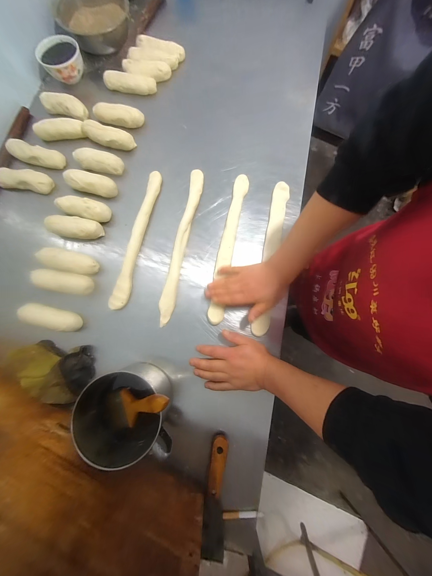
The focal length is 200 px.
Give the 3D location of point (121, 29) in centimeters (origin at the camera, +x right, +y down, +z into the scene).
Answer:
(-26.7, -73.1, 57.3)

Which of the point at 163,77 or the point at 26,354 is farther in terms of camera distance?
the point at 163,77

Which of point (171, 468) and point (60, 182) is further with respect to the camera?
point (60, 182)

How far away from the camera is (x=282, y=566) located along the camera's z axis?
0.792 meters

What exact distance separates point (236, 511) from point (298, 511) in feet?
2.667

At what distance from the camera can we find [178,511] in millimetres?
313

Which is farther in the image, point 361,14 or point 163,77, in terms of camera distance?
point 361,14

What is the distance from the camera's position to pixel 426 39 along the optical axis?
0.941m

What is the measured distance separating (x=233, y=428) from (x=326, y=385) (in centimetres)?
31.1

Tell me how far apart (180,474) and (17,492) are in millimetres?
244

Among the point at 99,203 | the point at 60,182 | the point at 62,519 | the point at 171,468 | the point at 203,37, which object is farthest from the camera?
the point at 203,37

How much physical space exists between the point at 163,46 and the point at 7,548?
1.047 metres

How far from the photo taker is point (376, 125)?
0.236m

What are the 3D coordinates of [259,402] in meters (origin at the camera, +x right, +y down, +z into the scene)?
(0.128, 0.336, 0.596)

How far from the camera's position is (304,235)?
0.357 m

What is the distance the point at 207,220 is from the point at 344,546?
142.1cm

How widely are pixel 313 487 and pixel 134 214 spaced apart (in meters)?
1.487

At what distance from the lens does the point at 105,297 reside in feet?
1.510

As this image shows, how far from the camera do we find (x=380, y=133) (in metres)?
0.231

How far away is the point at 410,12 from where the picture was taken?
915 millimetres

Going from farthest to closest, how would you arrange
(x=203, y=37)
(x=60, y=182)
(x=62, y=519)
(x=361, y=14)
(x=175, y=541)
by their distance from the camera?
1. (x=361, y=14)
2. (x=203, y=37)
3. (x=60, y=182)
4. (x=175, y=541)
5. (x=62, y=519)

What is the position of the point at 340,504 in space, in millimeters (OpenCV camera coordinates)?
(625, 1088, 1022)

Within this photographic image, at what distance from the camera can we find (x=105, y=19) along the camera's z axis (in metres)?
0.629
